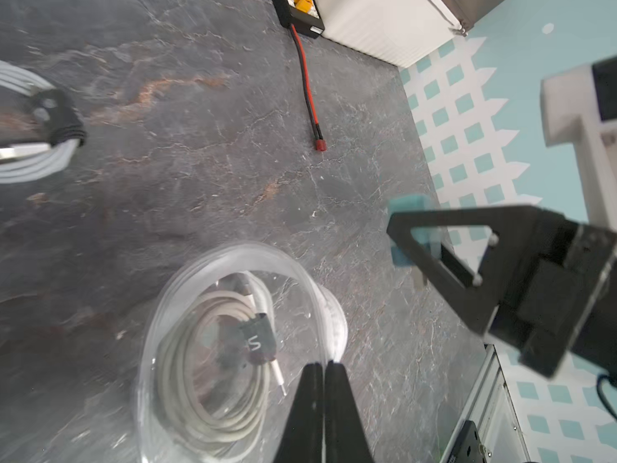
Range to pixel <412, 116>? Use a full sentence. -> Seen from the camera, pixel <412, 116> lies at a depth of 57.4 cm.
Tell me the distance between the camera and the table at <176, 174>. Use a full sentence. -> The camera is separated from the table at <176, 174> by 20.2 cm.
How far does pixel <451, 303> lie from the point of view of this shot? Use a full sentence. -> The camera sees pixel <451, 303> at a depth of 15.7 cm.
